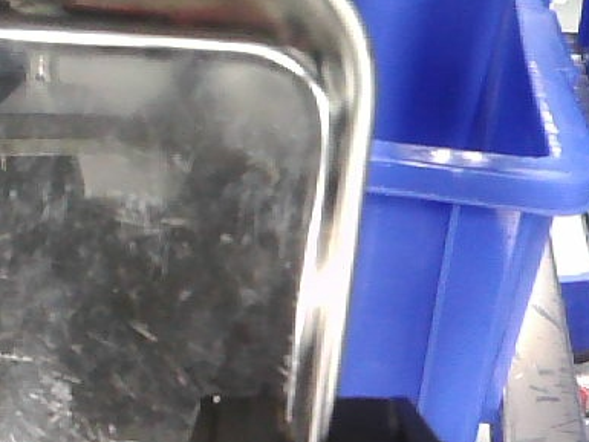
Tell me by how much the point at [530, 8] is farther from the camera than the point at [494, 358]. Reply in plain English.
The difference in camera distance, the point at [530, 8] minus the point at [494, 358], is 11.8 cm.
